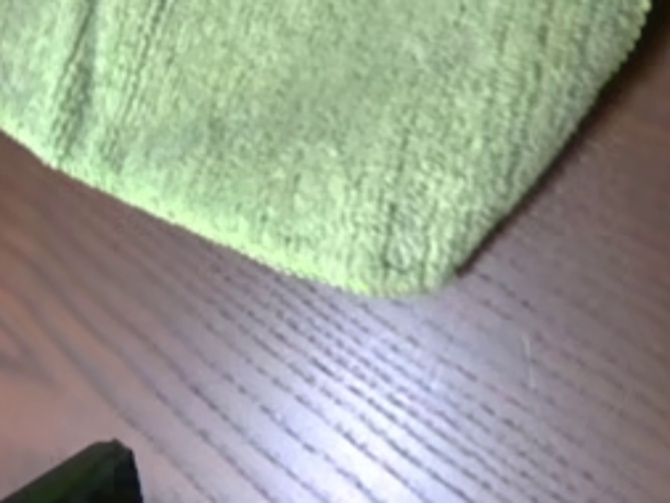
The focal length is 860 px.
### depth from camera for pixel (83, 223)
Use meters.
0.254

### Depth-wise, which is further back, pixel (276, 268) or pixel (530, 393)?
pixel (276, 268)

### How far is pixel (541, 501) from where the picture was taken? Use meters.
0.189

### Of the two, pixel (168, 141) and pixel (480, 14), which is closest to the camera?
pixel (480, 14)

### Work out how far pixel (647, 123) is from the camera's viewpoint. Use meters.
0.173

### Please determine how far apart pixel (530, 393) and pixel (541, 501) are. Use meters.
0.024

